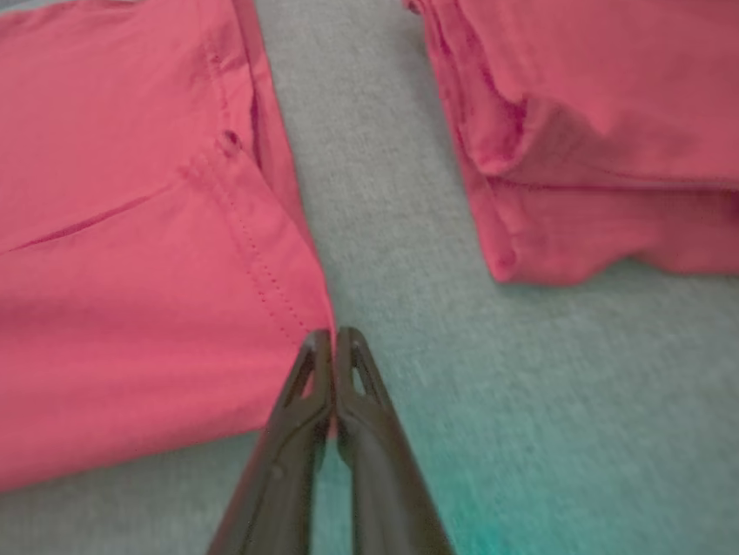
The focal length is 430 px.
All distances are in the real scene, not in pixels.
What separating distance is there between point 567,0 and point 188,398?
0.516 ft

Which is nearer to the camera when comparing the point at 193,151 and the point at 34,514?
the point at 34,514

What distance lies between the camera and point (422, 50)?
0.186m

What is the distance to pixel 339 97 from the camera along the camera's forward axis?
0.561 ft

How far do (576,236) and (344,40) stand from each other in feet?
0.435

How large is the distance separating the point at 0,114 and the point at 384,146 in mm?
163

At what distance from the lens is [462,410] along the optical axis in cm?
11.2

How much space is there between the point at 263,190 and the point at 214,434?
7.5 cm

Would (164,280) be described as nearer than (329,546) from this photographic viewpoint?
No

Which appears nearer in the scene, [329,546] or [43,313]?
[329,546]

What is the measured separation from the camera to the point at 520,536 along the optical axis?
0.323 ft

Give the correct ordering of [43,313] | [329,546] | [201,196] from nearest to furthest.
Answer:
[329,546] → [43,313] → [201,196]

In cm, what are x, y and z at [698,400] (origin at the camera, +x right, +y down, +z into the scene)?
(8.5, 3.2, 11.5)

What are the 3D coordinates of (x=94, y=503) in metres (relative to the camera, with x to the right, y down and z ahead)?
(-0.070, 0.057, 0.098)

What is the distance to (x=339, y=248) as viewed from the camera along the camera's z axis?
0.442 feet

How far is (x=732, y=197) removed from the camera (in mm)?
124

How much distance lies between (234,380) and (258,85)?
121mm

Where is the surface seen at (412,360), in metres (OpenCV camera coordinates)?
(0.011, 0.023, 0.118)

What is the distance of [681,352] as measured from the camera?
121 millimetres

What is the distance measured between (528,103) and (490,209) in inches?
1.32

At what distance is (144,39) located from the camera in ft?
0.627

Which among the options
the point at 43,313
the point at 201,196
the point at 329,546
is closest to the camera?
the point at 329,546

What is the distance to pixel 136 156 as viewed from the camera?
0.154 m
